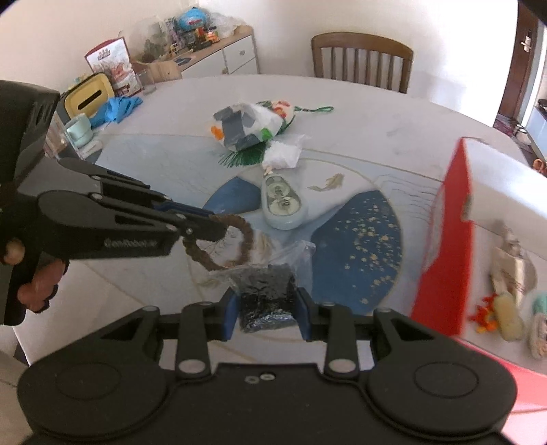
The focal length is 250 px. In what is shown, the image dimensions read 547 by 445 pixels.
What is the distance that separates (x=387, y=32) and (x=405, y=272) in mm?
1140

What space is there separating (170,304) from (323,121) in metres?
0.374

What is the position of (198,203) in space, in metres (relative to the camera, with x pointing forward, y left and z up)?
(0.328, 0.094, 0.040)

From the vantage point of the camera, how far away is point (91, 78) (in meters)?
0.532

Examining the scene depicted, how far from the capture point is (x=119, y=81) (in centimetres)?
62.5

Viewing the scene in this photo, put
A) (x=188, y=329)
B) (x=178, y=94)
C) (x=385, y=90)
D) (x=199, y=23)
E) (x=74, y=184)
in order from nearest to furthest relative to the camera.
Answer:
(x=188, y=329)
(x=74, y=184)
(x=385, y=90)
(x=178, y=94)
(x=199, y=23)

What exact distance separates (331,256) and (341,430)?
0.749ft

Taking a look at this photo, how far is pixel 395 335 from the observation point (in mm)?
67

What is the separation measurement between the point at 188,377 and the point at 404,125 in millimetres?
486

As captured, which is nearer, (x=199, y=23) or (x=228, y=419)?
(x=228, y=419)

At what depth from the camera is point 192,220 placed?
0.191m

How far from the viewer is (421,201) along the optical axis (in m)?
0.285

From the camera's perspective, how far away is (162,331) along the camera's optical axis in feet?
0.270

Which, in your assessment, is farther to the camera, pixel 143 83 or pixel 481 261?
pixel 143 83

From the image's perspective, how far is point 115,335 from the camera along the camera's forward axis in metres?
0.068

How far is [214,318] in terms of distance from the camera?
0.311ft

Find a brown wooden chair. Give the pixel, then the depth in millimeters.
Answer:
[359,61], 914 millimeters

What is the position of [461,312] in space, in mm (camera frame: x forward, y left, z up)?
(106, -106, -43)

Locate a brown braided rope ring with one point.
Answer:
[218,243]

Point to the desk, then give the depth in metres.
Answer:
(393, 113), 0.414 metres
